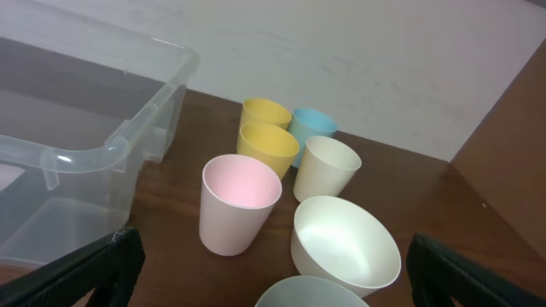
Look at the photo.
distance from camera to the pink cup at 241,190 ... 30.5 cm
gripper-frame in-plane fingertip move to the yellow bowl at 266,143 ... left: 0.7 cm; down: 7.2 cm
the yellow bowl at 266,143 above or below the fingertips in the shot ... above
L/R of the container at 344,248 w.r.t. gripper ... right
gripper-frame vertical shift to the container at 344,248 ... down: 17.8 cm
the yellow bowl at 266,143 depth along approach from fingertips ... 27.1 cm
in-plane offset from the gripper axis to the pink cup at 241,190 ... left: 3.3 cm; down: 9.4 cm
